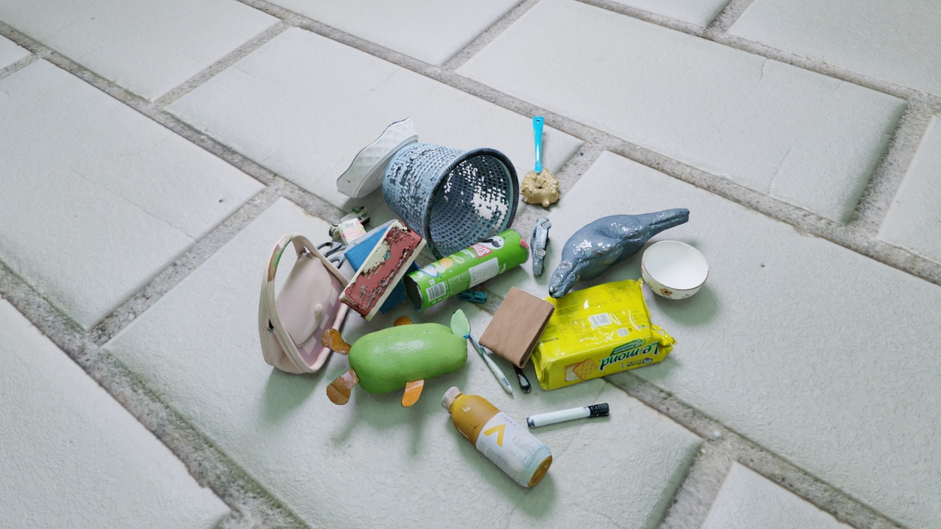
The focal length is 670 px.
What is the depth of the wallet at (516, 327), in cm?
110.3
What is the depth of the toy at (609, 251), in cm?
119.7
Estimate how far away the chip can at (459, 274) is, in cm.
119.4
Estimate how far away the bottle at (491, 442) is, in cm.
101.3
